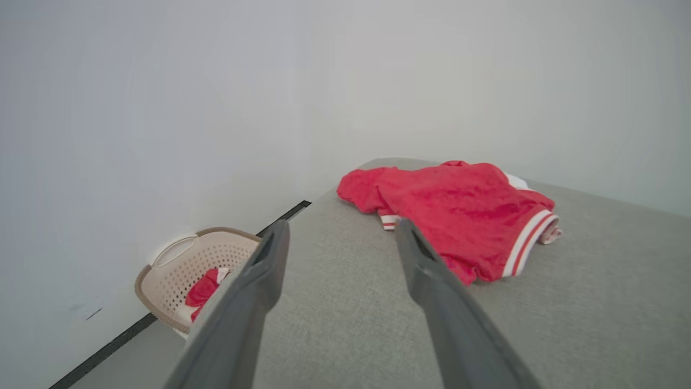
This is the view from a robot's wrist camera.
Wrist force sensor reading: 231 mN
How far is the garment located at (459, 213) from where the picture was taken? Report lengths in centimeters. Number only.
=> 29
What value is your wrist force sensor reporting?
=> The wrist force sensor is reporting 231 mN.
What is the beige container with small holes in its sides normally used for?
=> It is normally used for holding or carrying laundry.
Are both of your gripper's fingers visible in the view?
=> Yes, both are visible.
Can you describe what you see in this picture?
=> Your two gripper fingers point toward a red garment with white striped trim lying on a grey surface, with a beige basket holding some red and white fabric to the left and pale walls behind.
